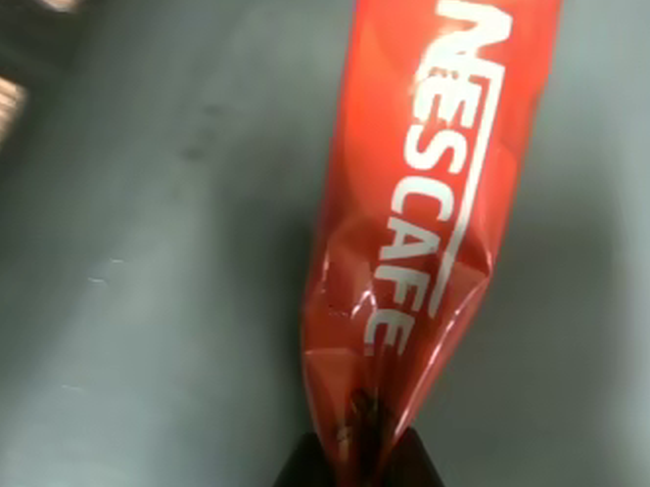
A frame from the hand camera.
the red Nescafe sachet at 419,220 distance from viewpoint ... 8.3 cm
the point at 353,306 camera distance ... 8.5 cm
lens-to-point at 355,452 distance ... 8.3 cm
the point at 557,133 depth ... 9.9 cm
